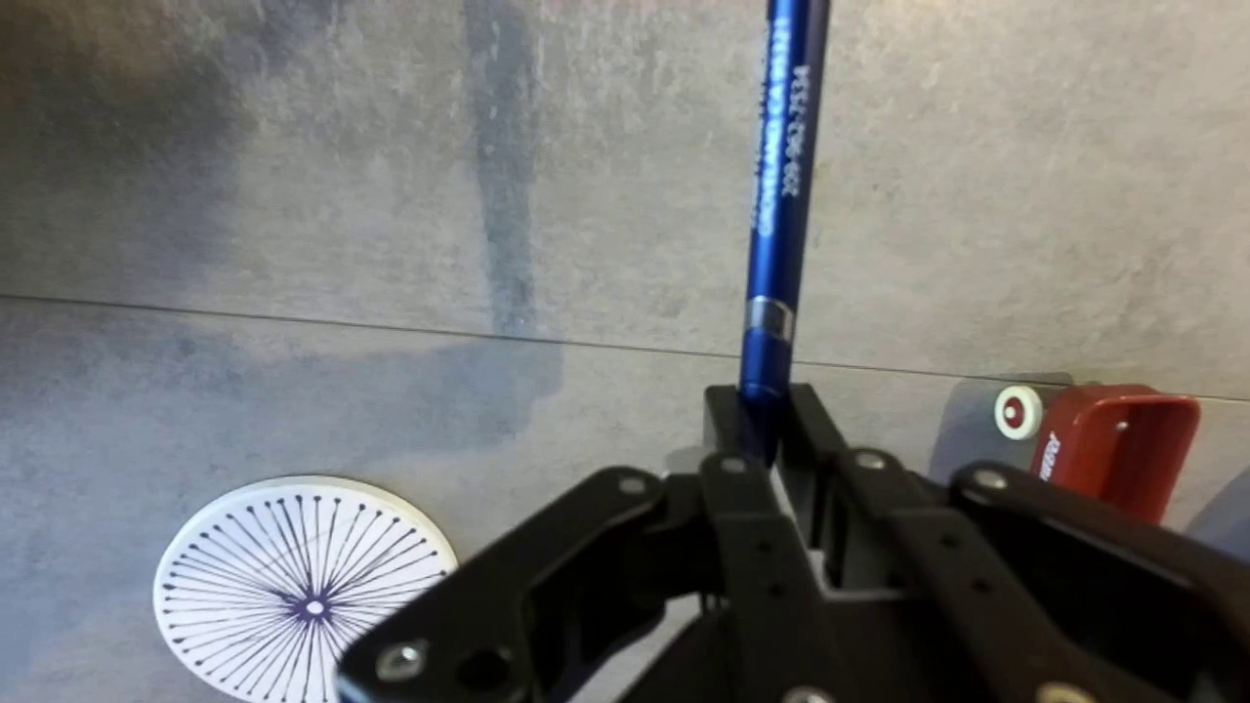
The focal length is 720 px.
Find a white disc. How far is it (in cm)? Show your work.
Location: (1018, 406)
Endpoints: (1019, 385), (1019, 439)
Size in pixels = 439 − 385 = 54 px
True size ≈ 2.1 cm
Depth = focal length × true size ÷ size in pixels = 720 × 2.1 ÷ 54 = 28.0 cm
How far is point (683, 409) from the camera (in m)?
0.263
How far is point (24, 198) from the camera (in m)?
0.201
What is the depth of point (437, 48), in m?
0.204
